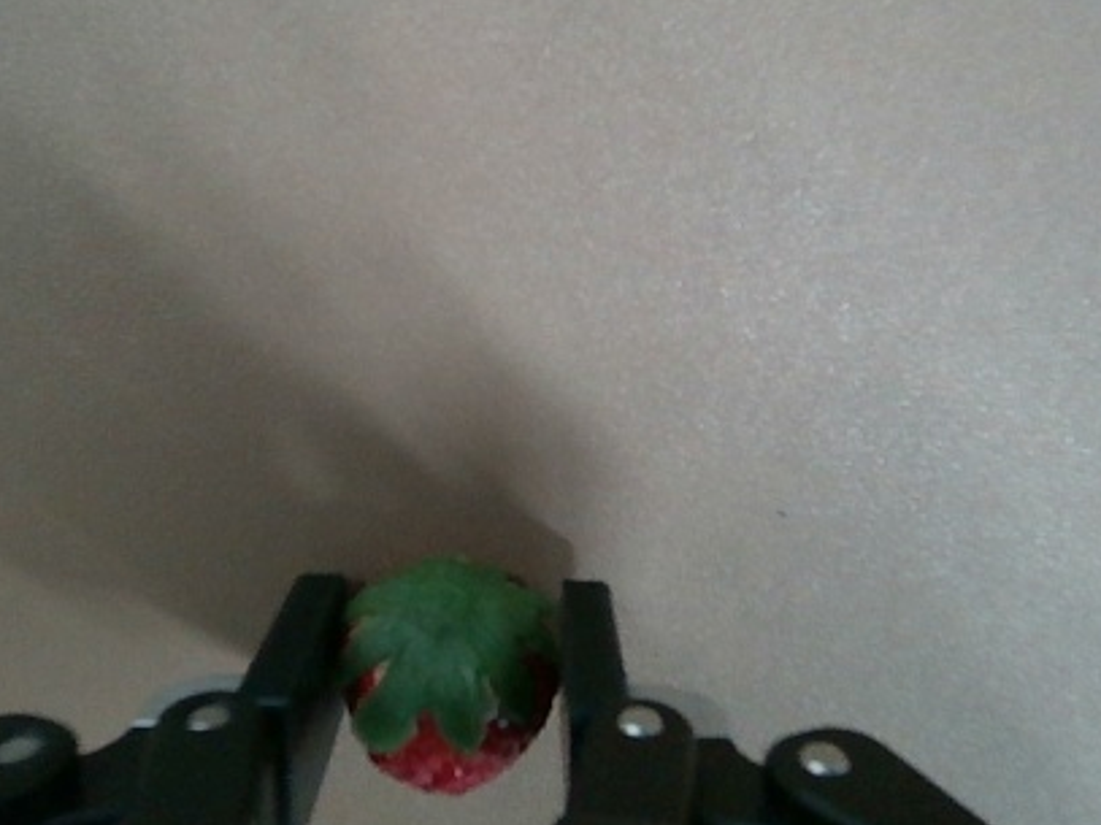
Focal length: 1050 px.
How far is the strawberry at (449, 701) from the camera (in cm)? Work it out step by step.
Actual size ≈ 3.1 cm
Edge pixels: (449, 558), (449, 793)
Size in pixels = 793 - 558 = 235 px
Depth = focal length · actual size / size in pixels = 1050 · 3.1 / 235 = 13.9 cm
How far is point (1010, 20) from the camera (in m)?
0.148
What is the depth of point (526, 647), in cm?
14.3
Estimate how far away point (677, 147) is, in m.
0.149
